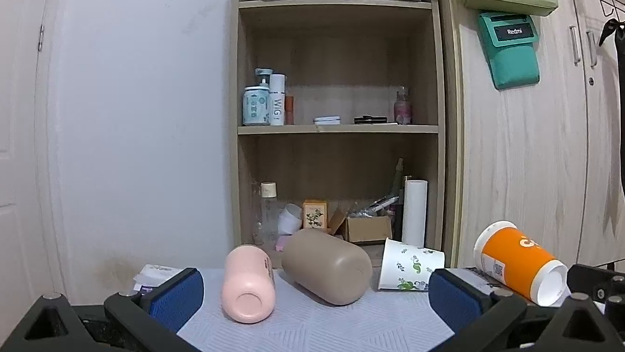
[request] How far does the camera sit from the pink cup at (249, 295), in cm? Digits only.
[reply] 34.6
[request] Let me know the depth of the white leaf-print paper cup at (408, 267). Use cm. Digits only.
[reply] 41.8
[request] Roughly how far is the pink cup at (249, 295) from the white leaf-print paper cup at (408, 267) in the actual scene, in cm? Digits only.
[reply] 19.8
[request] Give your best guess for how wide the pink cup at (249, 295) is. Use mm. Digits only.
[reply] 53
